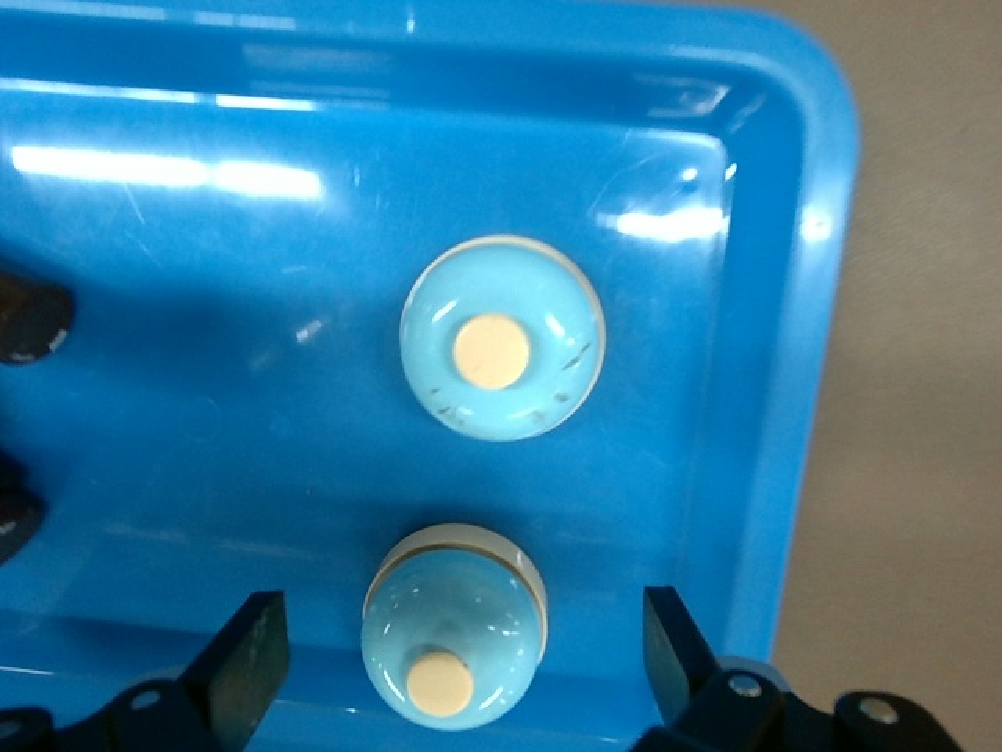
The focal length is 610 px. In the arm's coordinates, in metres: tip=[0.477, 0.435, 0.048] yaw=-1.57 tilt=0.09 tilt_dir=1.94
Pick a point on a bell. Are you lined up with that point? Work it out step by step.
Bell: pixel (453, 629)
Where the gripper would land: (481, 538)
Offset right in the picture ≈ -0.006 m
Offset up in the picture ≈ -0.018 m
Picture right, in the arm's axes = (cos(yaw), sin(yaw)) = (cos(-1.57), sin(-1.57)) = (0.001, -1.000)
Picture up, in the arm's axes = (-sin(yaw), cos(yaw)) = (1.000, 0.001)
Move = offset right · picture right + offset up · picture up = -0.006 · (0.001, -1.000) + (-0.018) · (1.000, 0.001) = (-0.018, 0.006) m
New position = tip + move = (0.477, 0.435) + (-0.018, 0.006) = (0.459, 0.441) m
Length of the move = √((-0.018)² + 0.006²) = 0.019 m
Lined up (within 0.02 m)? 0.019 < 0.02, so yes
